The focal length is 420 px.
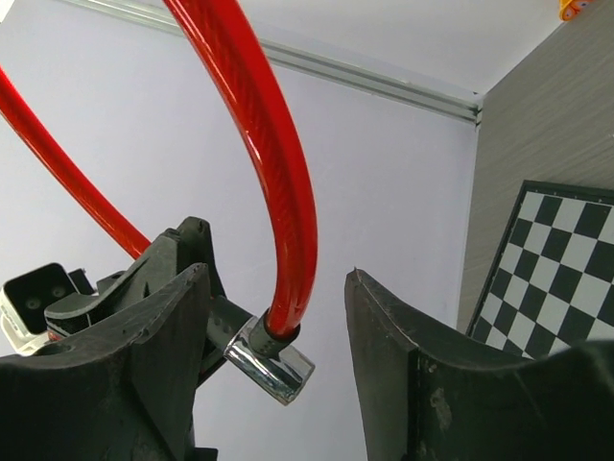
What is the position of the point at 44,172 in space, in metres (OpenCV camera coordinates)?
(-0.455, -0.101, 0.691)

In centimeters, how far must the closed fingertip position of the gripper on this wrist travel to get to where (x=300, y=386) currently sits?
7.1

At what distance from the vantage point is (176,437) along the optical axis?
0.096 metres

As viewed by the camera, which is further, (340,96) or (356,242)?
(340,96)

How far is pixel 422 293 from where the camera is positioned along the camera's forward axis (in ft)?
2.536

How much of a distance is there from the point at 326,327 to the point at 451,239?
299mm

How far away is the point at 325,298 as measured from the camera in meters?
0.737

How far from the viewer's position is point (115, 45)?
0.774 metres

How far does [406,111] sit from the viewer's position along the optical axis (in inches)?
33.87

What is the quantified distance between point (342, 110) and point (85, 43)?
1.676 ft

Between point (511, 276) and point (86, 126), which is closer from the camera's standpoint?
point (511, 276)

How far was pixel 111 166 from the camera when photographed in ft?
2.354

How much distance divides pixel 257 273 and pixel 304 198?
62.6 centimetres

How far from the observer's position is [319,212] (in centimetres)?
77.2

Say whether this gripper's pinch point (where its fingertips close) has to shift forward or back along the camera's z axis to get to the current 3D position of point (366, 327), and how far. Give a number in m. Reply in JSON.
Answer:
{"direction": "back", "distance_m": 0.044}

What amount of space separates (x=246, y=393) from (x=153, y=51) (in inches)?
25.77

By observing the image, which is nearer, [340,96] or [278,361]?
[278,361]

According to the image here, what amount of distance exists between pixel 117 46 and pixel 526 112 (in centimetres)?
73.1

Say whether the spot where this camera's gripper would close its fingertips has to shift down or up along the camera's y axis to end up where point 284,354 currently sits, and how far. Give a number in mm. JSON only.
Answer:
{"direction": "down", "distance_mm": 41}

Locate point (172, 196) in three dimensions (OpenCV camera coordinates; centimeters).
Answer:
(-24.1, -6.1, 72.6)

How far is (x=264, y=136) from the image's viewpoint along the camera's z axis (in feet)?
0.315

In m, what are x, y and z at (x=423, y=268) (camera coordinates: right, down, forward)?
(0.216, 0.071, 0.785)

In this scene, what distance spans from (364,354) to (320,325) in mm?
631

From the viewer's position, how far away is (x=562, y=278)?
0.456 m

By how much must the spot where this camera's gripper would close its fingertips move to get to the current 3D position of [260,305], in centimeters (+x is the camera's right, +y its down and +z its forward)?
(-7.0, 11.2, 56.1)

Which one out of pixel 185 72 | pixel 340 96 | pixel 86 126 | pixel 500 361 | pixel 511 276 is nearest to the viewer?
pixel 500 361

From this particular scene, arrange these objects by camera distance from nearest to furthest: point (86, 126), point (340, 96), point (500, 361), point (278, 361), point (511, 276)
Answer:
point (500, 361), point (278, 361), point (511, 276), point (86, 126), point (340, 96)
